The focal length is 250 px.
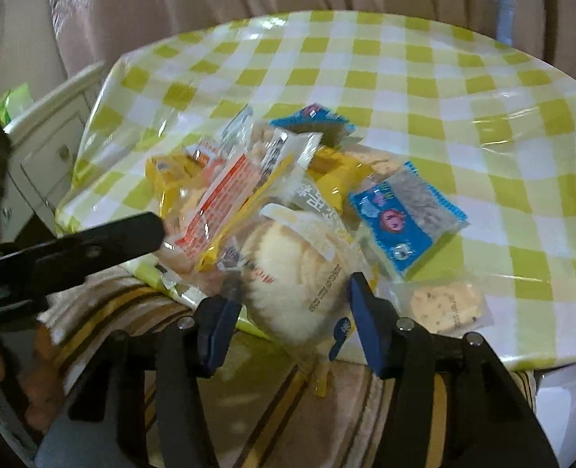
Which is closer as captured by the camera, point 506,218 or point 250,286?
point 250,286

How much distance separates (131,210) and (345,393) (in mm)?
273

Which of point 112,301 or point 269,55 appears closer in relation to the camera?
point 112,301

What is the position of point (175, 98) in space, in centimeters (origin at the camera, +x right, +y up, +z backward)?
(-21.1, 24.5, -37.0)

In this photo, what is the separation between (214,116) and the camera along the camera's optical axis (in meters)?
0.360

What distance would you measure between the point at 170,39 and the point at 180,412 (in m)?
0.670

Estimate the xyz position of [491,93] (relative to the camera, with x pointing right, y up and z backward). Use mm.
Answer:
(308, 207, -229)

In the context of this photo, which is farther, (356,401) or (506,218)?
(506,218)

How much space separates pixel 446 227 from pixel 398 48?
1.325ft

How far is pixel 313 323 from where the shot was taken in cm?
11.0

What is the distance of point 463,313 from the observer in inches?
5.12

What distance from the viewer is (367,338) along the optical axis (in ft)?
0.274

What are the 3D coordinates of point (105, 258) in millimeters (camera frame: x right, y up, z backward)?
(-71, -11, -76)

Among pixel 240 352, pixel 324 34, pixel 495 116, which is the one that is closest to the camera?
pixel 240 352

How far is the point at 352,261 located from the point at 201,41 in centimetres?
63.4

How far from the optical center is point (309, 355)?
0.113 meters

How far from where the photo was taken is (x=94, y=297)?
6.20 inches

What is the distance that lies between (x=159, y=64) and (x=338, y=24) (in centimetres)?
38.9

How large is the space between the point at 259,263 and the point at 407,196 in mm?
124

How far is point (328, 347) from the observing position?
0.379 ft

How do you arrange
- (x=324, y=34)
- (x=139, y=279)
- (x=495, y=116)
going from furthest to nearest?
(x=324, y=34) > (x=495, y=116) > (x=139, y=279)

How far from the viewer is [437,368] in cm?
6.3

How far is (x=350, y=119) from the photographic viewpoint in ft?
0.983
